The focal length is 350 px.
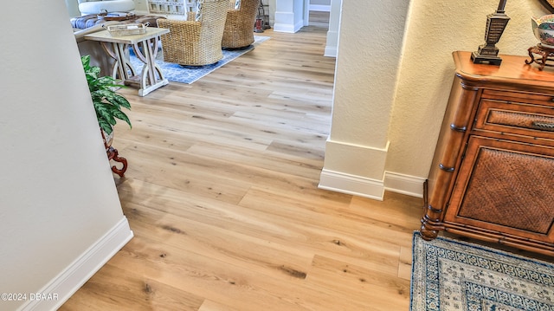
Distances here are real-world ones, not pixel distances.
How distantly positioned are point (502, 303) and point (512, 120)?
82 centimetres

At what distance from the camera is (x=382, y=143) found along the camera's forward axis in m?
2.12

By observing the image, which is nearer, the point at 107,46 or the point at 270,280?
the point at 270,280

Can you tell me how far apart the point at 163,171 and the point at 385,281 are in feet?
5.55

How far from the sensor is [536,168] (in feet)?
5.16

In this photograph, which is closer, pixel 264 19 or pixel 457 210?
pixel 457 210

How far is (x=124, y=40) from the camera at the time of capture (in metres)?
3.62

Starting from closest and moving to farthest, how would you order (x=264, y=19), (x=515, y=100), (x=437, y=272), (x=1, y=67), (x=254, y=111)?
1. (x=1, y=67)
2. (x=515, y=100)
3. (x=437, y=272)
4. (x=254, y=111)
5. (x=264, y=19)

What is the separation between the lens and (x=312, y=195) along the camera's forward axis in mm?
2314

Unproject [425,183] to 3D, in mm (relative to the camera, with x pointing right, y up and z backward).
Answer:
(953, -178, -2244)

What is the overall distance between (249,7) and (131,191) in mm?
3915

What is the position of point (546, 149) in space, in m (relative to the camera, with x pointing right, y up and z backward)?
(1.18, 0.03, -1.52)

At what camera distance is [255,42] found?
6137 millimetres

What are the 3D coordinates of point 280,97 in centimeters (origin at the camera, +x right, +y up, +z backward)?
(4, 64, -386)

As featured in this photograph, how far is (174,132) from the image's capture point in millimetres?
3105

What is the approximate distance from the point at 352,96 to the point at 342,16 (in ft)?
1.47

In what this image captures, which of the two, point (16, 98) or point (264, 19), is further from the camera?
point (264, 19)

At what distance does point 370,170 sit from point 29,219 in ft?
5.88

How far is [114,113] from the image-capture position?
6.84 feet

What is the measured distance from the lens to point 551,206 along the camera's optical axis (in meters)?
1.63

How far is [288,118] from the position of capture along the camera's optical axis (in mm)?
3404

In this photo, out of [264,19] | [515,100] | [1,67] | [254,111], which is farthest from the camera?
[264,19]

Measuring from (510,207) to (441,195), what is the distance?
0.30 m
